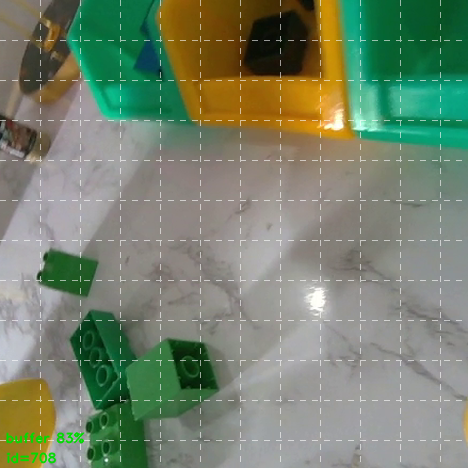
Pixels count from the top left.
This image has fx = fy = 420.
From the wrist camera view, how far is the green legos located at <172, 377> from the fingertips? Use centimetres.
14.5

